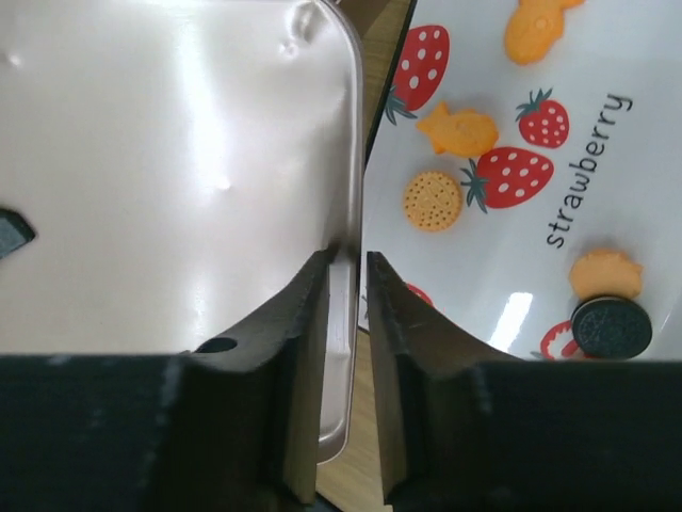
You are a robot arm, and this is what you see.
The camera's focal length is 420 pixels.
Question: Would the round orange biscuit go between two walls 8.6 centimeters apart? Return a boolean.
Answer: true

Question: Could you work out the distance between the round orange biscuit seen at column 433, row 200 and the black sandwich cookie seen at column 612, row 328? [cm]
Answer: roughly 15.0 centimeters

